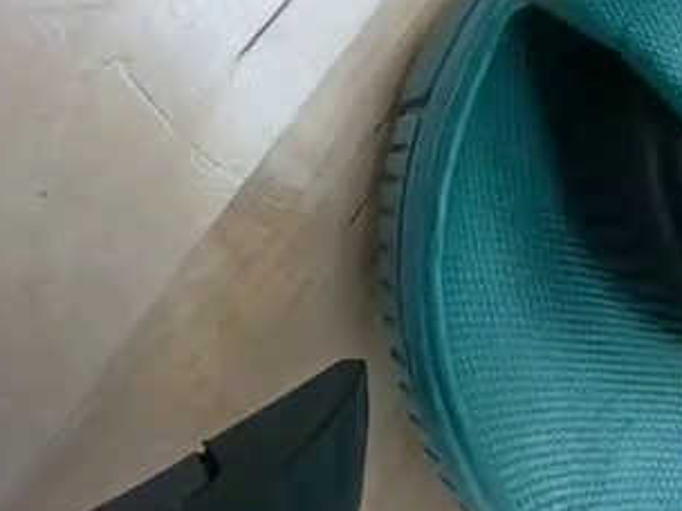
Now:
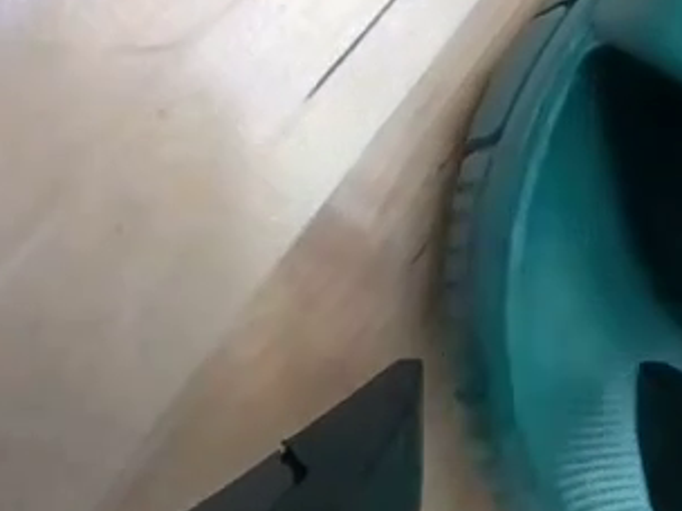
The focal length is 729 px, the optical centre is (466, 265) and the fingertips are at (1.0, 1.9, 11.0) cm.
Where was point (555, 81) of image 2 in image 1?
[481, 42]
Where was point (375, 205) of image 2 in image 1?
[311, 165]
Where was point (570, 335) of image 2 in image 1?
[501, 288]
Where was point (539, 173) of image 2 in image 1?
[464, 135]
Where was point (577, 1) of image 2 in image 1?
out of view
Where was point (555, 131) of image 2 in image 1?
[480, 92]
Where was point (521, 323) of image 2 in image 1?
[450, 286]
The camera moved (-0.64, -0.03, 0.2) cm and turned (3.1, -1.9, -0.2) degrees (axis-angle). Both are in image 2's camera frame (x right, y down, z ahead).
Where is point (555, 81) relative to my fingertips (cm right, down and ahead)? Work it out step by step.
In image 1: (481, 42)
Lens distortion: small
With the camera's turn undone = (481, 42) rotated by (-3.1, 1.9, 0.2) degrees = (506, 84)
Shift in x = 506 − 555 = -49 px
Pixels from centre = 506 − 466 = 40 px
Depth = (focal length × move right − pixels from centre × move ahead) ÷ shift = (729 × (-0.64) − 40 × 0.2) ÷ (-49) = (-466.56 − 8) ÷ (-49) = -474.56 ÷ (-49) = 9.7 cm
Right of the camera = (x − centre x) × depth ÷ focal length = (555 − 466) × 9.7 ÷ 729 = 1.2 cm
Down from the camera = (y − centre y) × depth ÷ focal length = (81 − 265) × 9.7 ÷ 729 = -2.4 cm
From the fingertips = (right, down, depth) − fingertips = (1.2, -2.4, 9.7) − (1.0, 1.9, 11.0) = (0.2, -4.3, -1.3) cm
Would the fingertips close on that exact spot? no
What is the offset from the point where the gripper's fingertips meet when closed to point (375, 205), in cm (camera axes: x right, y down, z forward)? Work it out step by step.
In image 1: (311, 165)
Lens distortion: small
With the camera's turn undone = (311, 165) rotated by (-3.1, 1.9, 0.2) degrees = (337, 205)
Shift in x = 337 − 375 = -38 px
Pixels from centre = 337 − 466 = -129 px
Depth = (focal length × move right − pixels from centre × move ahead) ÷ shift = (729 × (-0.64) − (-129) × 0.2) ÷ (-38) = (-466.56 − (-25.8)) ÷ (-38) = -440.76 ÷ (-38) = 11.6 cm
Right of the camera = (x − centre x) × depth ÷ focal length = (375 − 466) × 11.6 ÷ 729 = -1.4 cm
Down from the camera = (y − centre y) × depth ÷ focal length = (205 − 265) × 11.6 ÷ 729 = -1.0 cm
From the fingertips = (right, down, depth) − fingertips = (-1.4, -1.0, 11.6) − (1.0, 1.9, 11.0) = (-2.4, -2.9, 0.6) cm
Would the fingertips close on that exact spot? no
